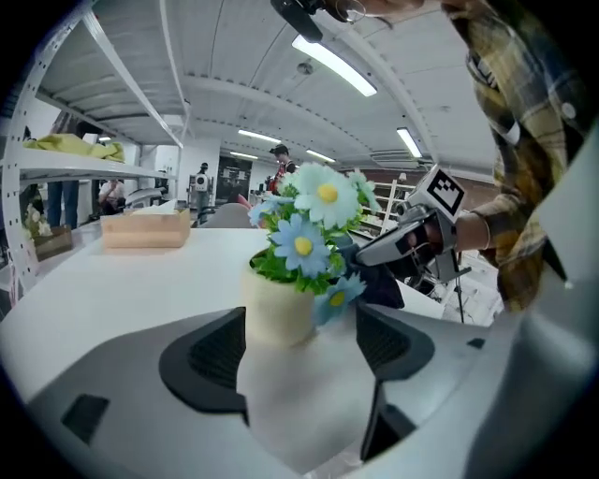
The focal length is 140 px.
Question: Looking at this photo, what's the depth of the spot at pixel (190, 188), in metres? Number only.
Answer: 4.09

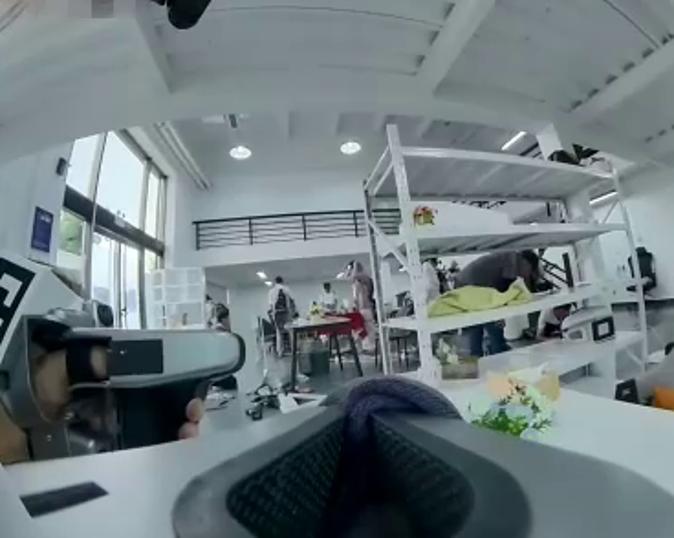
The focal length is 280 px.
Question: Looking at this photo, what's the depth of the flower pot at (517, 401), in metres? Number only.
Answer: 0.45

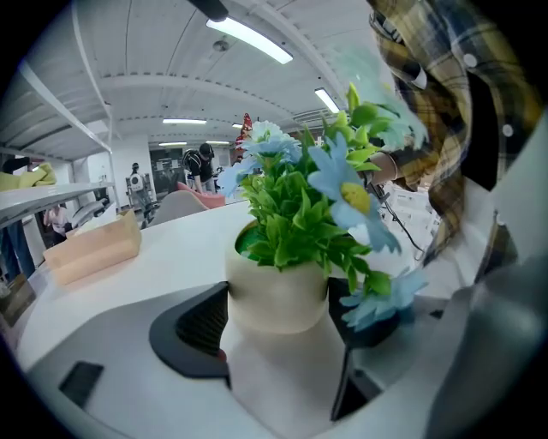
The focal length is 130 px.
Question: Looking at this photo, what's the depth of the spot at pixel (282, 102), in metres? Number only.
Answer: 2.91

